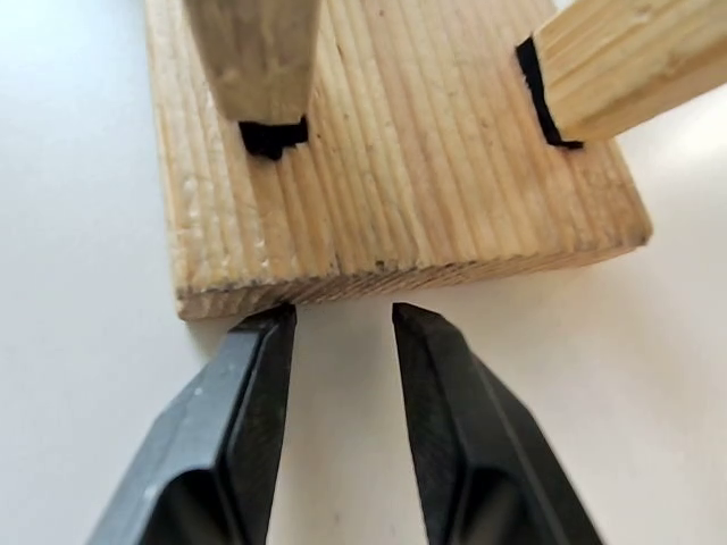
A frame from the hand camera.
please estimate depth for point (109,351)
0.089 m.

Is point (419,477) in excess of 0.03 m from the lens?
Yes.

What's the distance to point (82,208) from the camera position?
0.094 m.

